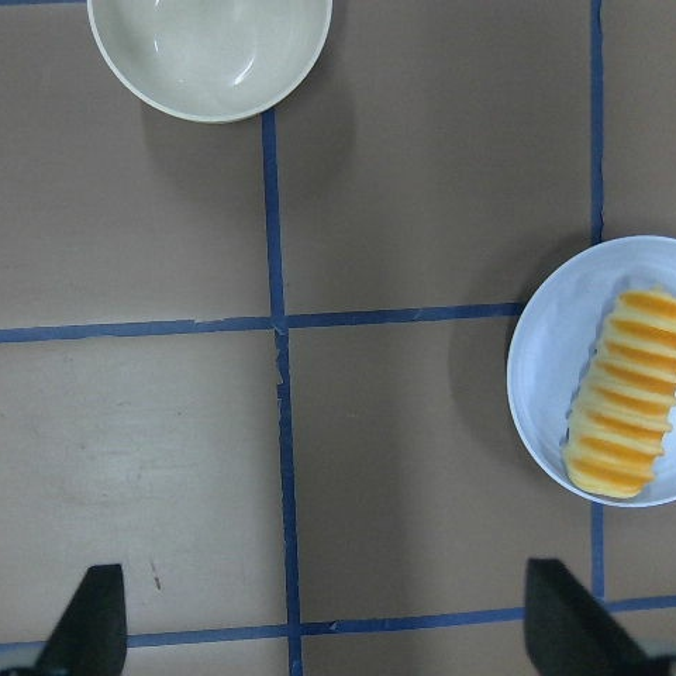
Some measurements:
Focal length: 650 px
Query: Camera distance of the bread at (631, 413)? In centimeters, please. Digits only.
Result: 46.8
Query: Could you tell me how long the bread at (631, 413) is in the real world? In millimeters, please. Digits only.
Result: 157
